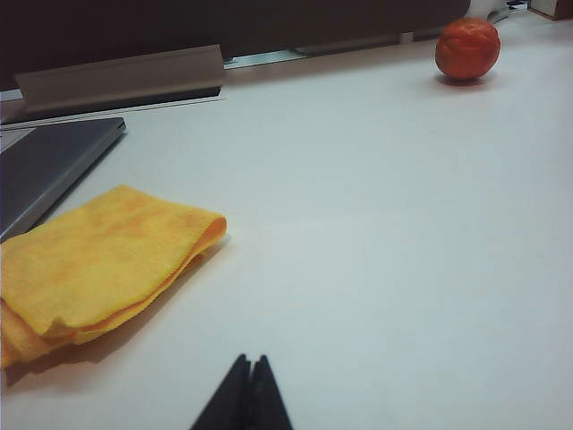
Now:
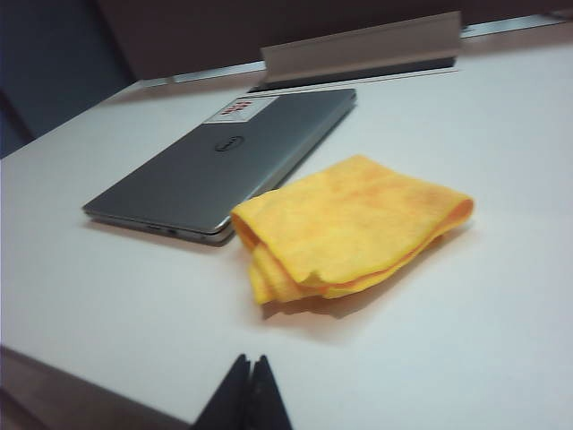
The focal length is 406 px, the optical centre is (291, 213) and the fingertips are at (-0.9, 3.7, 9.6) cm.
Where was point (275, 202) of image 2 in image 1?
[19, 250]
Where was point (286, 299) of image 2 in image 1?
[31, 357]
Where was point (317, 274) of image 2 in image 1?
[61, 321]
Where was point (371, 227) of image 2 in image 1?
[132, 259]
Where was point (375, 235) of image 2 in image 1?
[136, 265]
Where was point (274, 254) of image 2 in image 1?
[13, 309]
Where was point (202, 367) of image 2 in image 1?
out of view
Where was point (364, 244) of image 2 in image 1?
[123, 277]
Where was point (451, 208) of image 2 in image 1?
[206, 227]
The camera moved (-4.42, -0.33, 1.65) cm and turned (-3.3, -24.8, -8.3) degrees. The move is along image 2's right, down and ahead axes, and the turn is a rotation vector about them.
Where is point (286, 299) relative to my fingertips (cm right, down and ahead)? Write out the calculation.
Same point in image 1: (31, 357)
Lens distortion: small
Corrected for the turn = (31, 357) rotated by (3.3, 24.8, 8.3) degrees = (224, 290)
Disparity in x = 224 - 286 = -62 px
Pixels from centre = 224 - 291 = -67 px
Depth = (focal length × move right - pixels from centre × move ahead) / disparity = (406 × (-4.42) - (-67) × 1.65) / (-62) = (-1794.52 - (-110.55)) / (-62) = -1683.97 / (-62) = 27.2 cm
Right of the camera = (x - centre x) × depth / focal length = (286 - 291) × 27.2 / 406 = -0.3 cm
Down from the camera = (y - centre y) × depth / focal length = (299 - 213) × 27.2 / 406 = 5.8 cm
From the fingertips = (right, down, depth) - fingertips = (-0.3, 5.8, 27.2) - (-0.9, 3.7, 9.6) = (0.6, 2.1, 17.6) cm
Between the fingers? no
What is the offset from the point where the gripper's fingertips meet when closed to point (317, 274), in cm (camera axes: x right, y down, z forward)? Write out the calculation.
Same point in image 1: (61, 321)
Lens distortion: small
Corrected for the turn = (61, 321) rotated by (3.3, 24.8, 8.3) degrees = (249, 266)
Disparity in x = 249 - 317 = -68 px
Pixels from centre = 249 - 291 = -42 px
Depth = (focal length × move right - pixels from centre × move ahead) / disparity = (406 × (-4.42) - (-42) × 1.65) / (-68) = (-1794.52 - (-69.3)) / (-68) = -1725.22 / (-68) = 25.4 cm
Right of the camera = (x - centre x) × depth / focal length = (317 - 291) × 25.4 / 406 = 1.6 cm
Down from the camera = (y - centre y) × depth / focal length = (274 - 213) × 25.4 / 406 = 3.8 cm
From the fingertips = (right, down, depth) - fingertips = (1.6, 3.8, 25.4) - (-0.9, 3.7, 9.6) = (2.5, 0.1, 15.8) cm
Between the fingers? no
